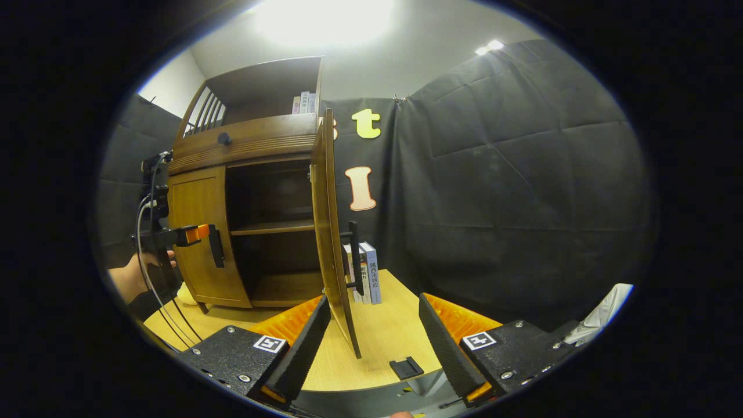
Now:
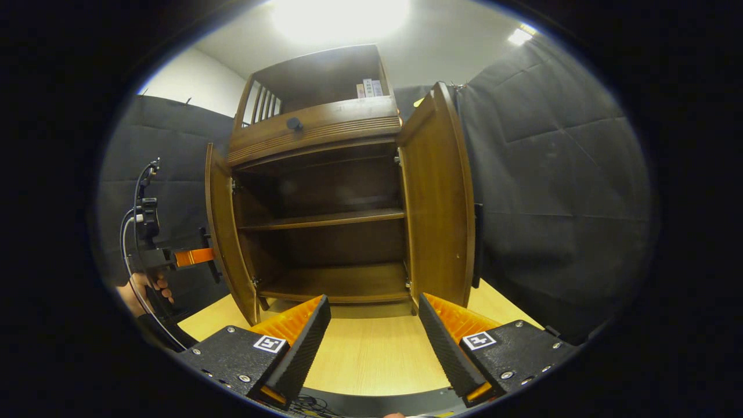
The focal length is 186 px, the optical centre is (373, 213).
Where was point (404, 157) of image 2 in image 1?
[313, 174]
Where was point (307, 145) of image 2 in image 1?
[234, 159]
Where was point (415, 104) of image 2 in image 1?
[353, 117]
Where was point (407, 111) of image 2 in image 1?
[343, 123]
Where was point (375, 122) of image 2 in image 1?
[295, 139]
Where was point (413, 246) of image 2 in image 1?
[321, 256]
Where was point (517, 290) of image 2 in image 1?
[444, 296]
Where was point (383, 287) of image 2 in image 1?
[304, 294]
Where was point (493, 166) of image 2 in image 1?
[418, 179]
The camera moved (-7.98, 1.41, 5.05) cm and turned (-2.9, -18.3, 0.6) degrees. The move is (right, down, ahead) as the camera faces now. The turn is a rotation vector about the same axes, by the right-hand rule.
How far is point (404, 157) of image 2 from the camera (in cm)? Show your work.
In image 1: (313, 174)
Lens distortion: too large to triangulate
Depth by eye ≈ 42.6 cm
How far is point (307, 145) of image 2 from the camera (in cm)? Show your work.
In image 1: (234, 159)
Lens distortion: too large to triangulate
Depth by eye ≈ 45.4 cm
